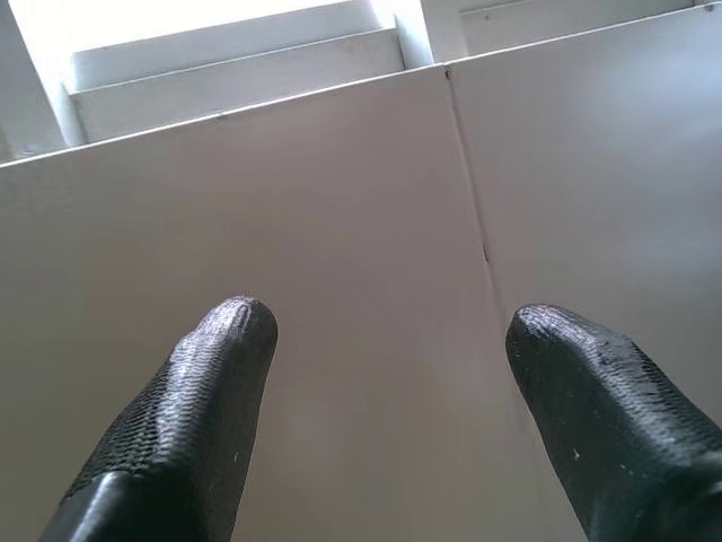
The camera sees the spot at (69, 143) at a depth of 19.1 centimetres.
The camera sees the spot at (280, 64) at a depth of 23.4 centimetres.
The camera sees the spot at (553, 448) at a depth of 8.3 centimetres.
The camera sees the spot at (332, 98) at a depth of 16.2 centimetres.
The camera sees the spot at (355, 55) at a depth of 24.3 centimetres.
